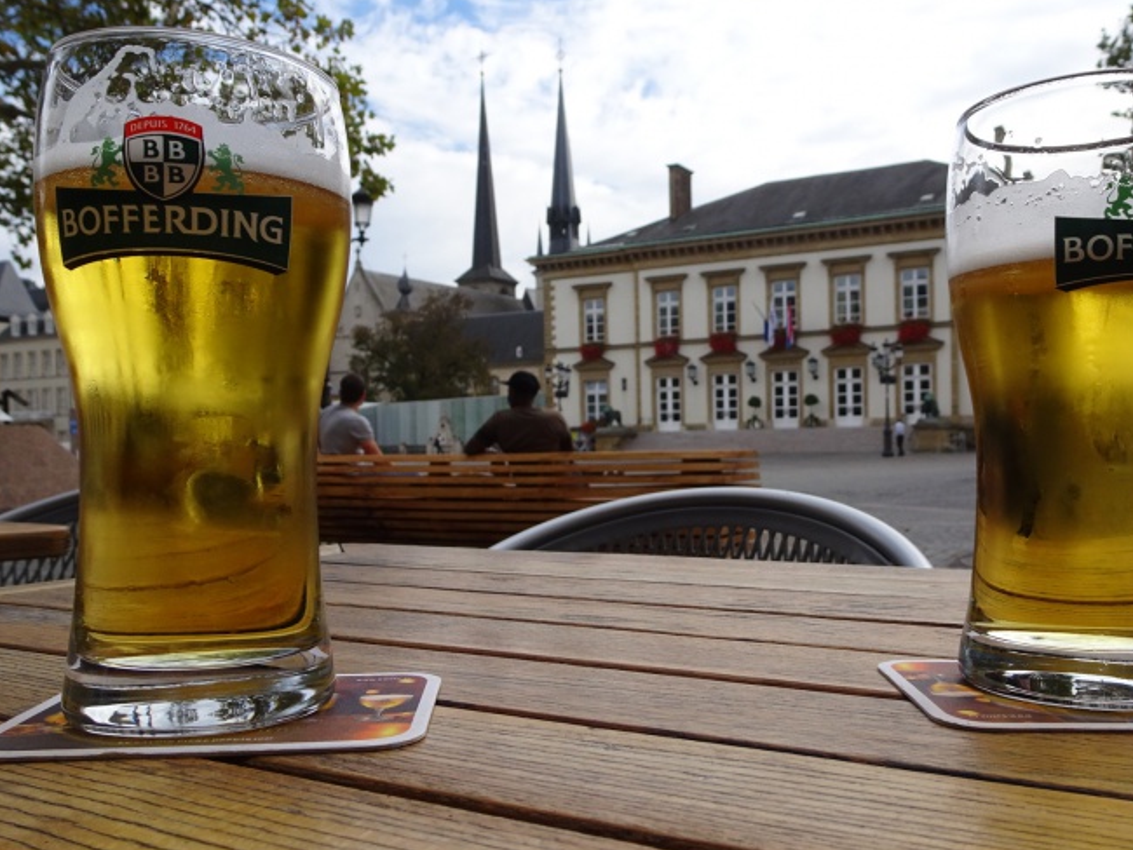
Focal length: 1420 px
> How wide is the beer glass at (192,368), so I know how far to open the claw?
Close to 0.057 metres.
> the depth at the beer glass at (192,368)?
Somewhere near 0.322 metres.
> how long is the beer glass at (192,368) actually, not in the image
Around 0.159 metres long.
> distance from camera to the paper coaster at (316,732)?
About 0.316 metres.
